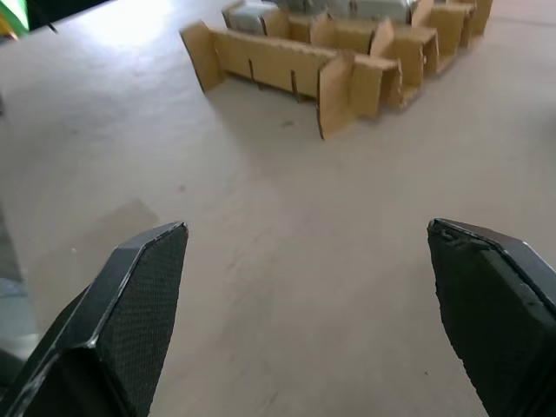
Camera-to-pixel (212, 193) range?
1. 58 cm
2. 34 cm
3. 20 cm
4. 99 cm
3
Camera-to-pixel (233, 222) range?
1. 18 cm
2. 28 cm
1
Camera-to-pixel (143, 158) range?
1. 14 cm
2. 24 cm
2
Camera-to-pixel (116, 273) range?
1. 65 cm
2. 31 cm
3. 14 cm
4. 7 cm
4
